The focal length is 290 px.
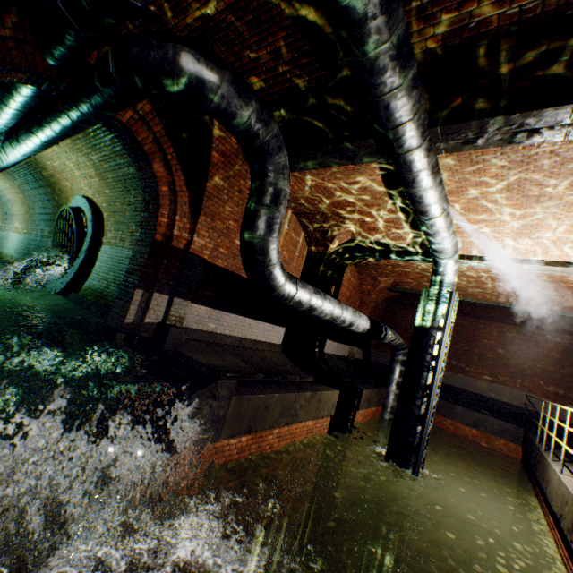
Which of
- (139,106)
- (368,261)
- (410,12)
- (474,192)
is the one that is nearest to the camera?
(410,12)

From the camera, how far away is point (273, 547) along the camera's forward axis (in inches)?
260

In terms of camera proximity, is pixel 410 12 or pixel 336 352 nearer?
pixel 410 12

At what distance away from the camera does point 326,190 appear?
6859mm

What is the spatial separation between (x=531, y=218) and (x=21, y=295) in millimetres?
13654

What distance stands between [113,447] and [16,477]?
829 millimetres

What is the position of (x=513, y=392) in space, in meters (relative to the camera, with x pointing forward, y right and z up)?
(13.80, 10.94, -5.11)

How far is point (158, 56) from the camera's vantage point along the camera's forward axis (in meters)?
3.21

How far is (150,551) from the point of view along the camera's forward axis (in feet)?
13.1

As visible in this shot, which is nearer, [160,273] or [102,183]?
[160,273]

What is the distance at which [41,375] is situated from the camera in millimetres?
3916

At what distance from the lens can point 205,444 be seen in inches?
172

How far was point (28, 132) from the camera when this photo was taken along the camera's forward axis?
6102 millimetres

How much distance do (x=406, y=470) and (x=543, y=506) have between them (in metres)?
3.23

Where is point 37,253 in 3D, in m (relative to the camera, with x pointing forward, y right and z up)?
(12.73, -11.08, 1.45)

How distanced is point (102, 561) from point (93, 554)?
116cm

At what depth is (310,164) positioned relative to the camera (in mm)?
5242

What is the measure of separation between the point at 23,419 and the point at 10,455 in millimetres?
489

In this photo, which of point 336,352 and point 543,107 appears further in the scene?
point 336,352

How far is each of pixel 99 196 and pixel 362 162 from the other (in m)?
8.38

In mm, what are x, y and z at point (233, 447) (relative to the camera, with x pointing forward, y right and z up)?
(5023, -934, -2818)

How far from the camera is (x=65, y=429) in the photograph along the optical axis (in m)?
3.27

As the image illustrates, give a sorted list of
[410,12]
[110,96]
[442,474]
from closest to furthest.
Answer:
[410,12] < [110,96] < [442,474]
